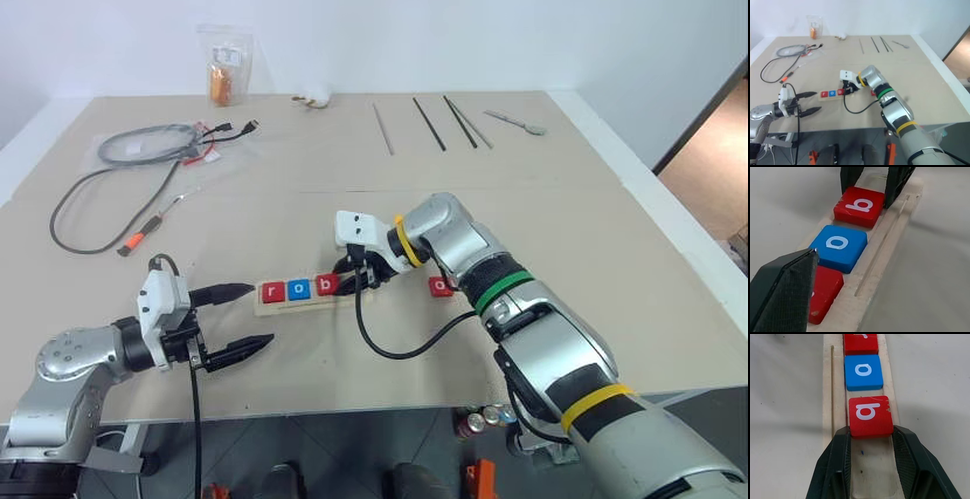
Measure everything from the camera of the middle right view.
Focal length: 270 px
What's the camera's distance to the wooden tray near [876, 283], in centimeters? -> I'd say 15.8 centimeters.
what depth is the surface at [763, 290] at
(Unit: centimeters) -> About 7.1 centimeters.
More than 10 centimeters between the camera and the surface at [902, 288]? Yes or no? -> Yes.
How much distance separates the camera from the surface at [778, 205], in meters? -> Approximately 0.227 meters.
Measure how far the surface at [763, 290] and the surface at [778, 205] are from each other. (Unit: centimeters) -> It's about 16.8 centimeters.
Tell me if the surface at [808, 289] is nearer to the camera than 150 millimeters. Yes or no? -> Yes.
